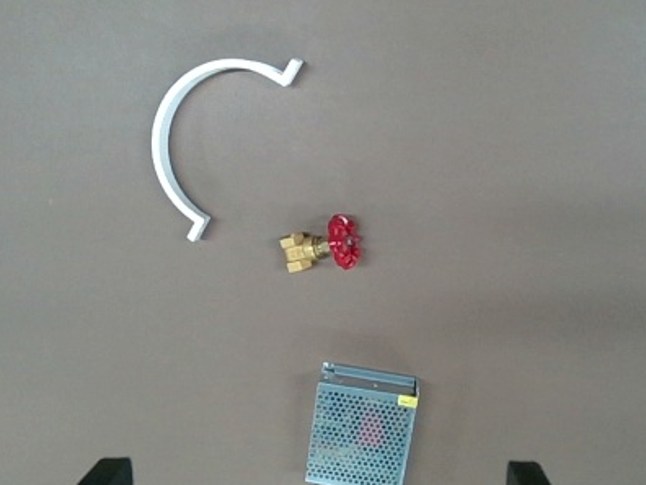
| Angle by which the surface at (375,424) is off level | 3° |
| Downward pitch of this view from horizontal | 78° |
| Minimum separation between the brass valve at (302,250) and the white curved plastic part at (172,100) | 69 millimetres |
